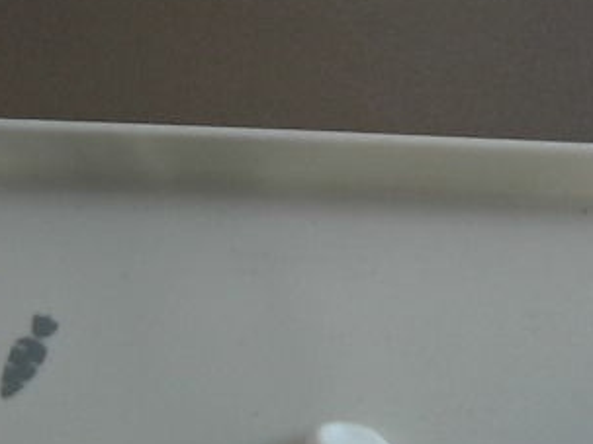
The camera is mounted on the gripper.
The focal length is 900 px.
Q: So how far away from us is the spot at pixel [235, 284] in this picture? Answer in meters.
A: 0.184
Q: What's the z-distance of the spot at pixel [179, 329] from the camera? Answer in meters.
A: 0.181
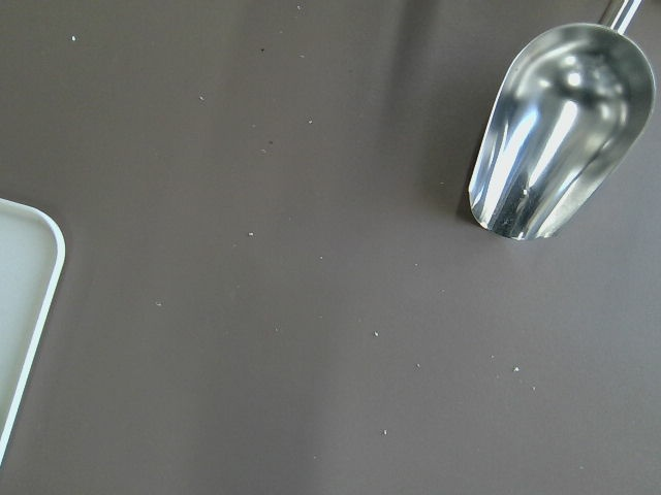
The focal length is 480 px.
Q: So how far away from us is the spot at pixel [513, 36] in this picture? Answer in meters.
A: 0.360
Q: What's the z-distance of the spot at pixel [73, 90] from the camera? Answer in meters.
A: 0.367
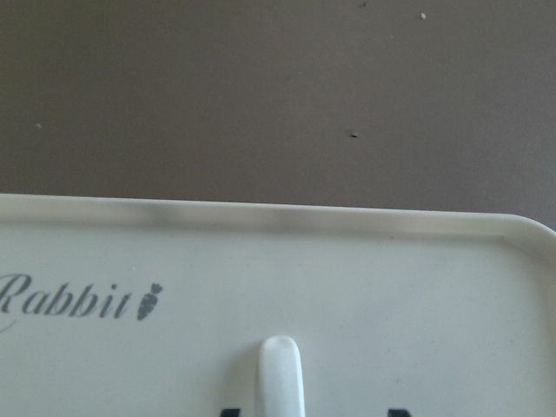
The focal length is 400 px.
Q: So how far away from us is the spot at pixel [11, 274] in this picture? Answer in meters.
A: 0.187
Q: What's the z-distance of the spot at pixel [26, 294] from the camera? Answer in meters.
A: 0.184
